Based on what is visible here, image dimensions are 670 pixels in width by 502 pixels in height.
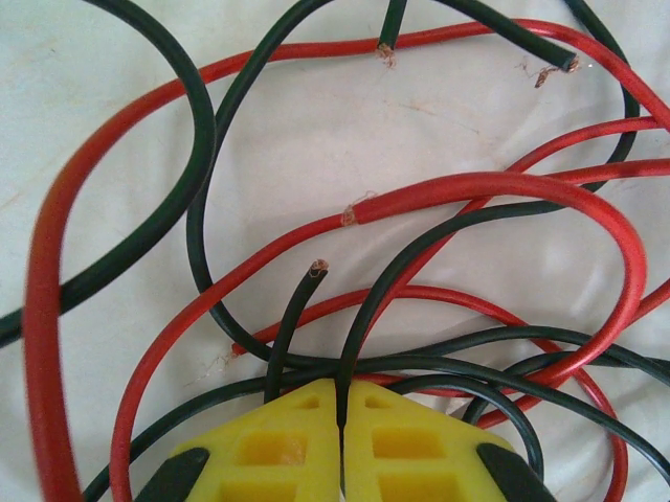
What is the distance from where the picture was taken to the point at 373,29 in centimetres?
10.0

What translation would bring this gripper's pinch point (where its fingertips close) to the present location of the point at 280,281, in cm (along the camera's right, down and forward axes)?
(-1.4, -2.8, 0.1)

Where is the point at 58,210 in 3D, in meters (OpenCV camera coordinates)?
(-0.042, -0.006, 0.062)

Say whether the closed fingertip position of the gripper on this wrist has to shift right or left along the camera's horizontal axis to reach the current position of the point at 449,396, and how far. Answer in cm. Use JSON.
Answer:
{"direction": "right", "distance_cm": 2.6}

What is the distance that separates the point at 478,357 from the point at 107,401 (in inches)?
3.41

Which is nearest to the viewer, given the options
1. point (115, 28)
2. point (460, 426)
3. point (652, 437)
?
point (460, 426)

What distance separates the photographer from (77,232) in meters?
0.087

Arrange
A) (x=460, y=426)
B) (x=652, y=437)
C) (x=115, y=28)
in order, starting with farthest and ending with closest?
1. (x=652, y=437)
2. (x=115, y=28)
3. (x=460, y=426)

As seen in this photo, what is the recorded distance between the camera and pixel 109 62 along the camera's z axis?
8.9cm

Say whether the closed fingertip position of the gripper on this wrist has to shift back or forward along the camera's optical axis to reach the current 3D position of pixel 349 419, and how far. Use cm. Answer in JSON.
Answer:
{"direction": "back", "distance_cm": 2.1}

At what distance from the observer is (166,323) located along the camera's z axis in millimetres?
90

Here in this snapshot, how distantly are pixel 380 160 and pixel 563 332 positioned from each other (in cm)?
6.2

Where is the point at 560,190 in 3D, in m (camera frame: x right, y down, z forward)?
(0.042, -0.011, 0.076)

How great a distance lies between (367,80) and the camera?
100mm

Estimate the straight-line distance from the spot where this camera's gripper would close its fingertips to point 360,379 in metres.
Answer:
0.007

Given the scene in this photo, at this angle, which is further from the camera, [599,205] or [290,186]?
[290,186]

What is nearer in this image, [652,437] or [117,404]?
[117,404]

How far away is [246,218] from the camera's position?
94 mm

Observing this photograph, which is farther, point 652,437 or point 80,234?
point 652,437

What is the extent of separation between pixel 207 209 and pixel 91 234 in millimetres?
25

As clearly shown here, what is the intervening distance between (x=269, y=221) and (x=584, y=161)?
0.086 meters

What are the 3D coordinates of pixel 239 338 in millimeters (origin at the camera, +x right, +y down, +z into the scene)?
(-21, 19, 89)

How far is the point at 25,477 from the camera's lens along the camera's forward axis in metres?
0.084

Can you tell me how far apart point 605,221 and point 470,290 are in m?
0.035

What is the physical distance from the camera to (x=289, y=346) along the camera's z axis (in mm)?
87

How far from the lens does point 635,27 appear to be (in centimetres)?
11.4
